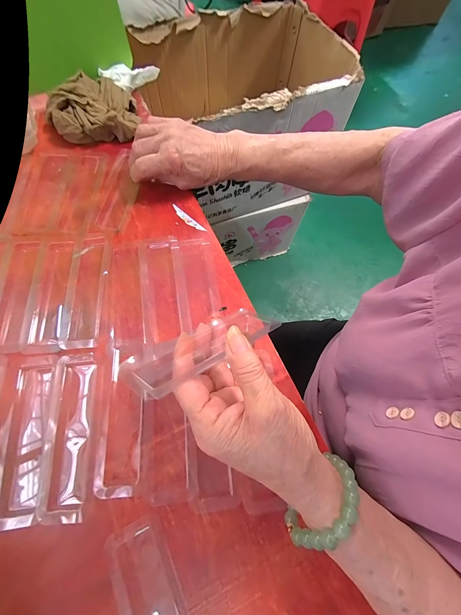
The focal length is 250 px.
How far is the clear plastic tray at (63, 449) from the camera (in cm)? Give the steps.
Opposite edges: (76, 353), (59, 524)
Actual span ≈ 16.1 cm
Apparent span = √((76 − 59)² + (524 − 353)²) = 172 px
Depth = focal length × actual span ÷ apparent span = 250 × 16.1 ÷ 172 = 23.4 cm
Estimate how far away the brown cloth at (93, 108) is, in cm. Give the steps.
Opposite edges: (45, 108), (136, 108)
Actual span ≈ 13.1 cm
Apparent span = 136 − 45 = 91 px
Depth = focal length × actual span ÷ apparent span = 250 × 13.1 ÷ 91 = 36.0 cm
